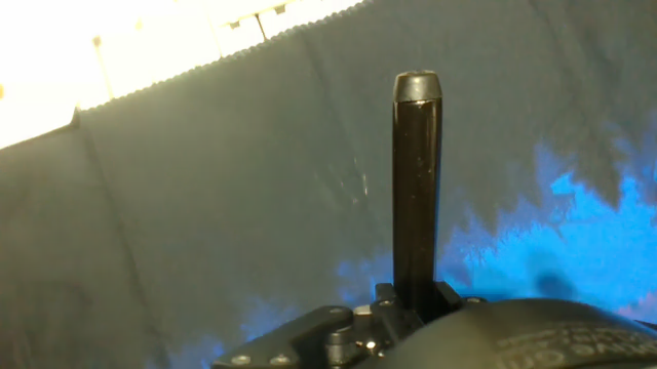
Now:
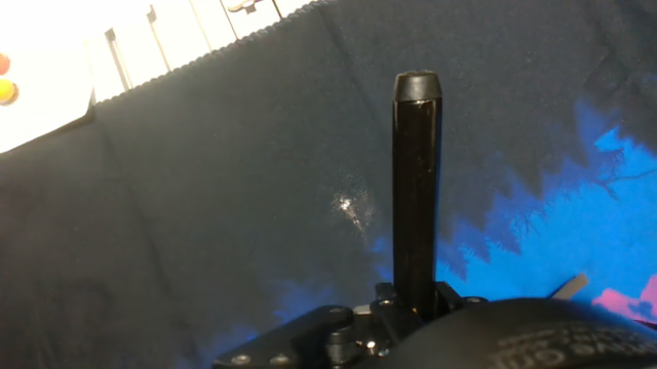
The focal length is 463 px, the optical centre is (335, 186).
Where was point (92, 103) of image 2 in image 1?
[77, 111]
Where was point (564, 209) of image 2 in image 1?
[515, 245]
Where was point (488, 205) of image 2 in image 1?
[446, 236]
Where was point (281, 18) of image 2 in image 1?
[265, 40]
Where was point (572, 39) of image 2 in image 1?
[539, 83]
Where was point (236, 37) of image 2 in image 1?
[220, 55]
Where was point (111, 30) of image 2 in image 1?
[98, 37]
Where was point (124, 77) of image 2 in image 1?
[109, 88]
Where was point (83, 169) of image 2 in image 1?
[66, 173]
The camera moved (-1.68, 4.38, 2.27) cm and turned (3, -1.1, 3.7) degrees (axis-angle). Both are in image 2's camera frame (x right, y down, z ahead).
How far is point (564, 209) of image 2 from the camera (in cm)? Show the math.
Same point in image 1: (515, 245)
Lens distortion: small
Without the rotation = (515, 245) rotated by (-3, 1.1, -3.7) degrees = (531, 258)
Disparity in y = 258 − 209 = 49 px
Pixels from centre = 258 − 186 = 72 px
Depth = (focal length × move down − pixels from centre × move ahead) / disparity = (463 × 4.38 − 72 × 2.27) / 49 = (2027.94 − 163.44) / 49 = 1864.5 / 49 = 38.1 cm
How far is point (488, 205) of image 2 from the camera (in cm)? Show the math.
Same point in image 1: (446, 236)
Lens distortion: small
Without the rotation = (446, 236) rotated by (-3, 1.1, -3.7) degrees = (460, 253)
Disparity in y = 253 − 205 = 48 px
Pixels from centre = 253 − 186 = 67 px
Depth = (focal length × move down − pixels from centre × move ahead) / disparity = (463 × 4.38 − 67 × 2.27) / 48 = (2027.94 − 152.09) / 48 = 1875.85 / 48 = 39.1 cm
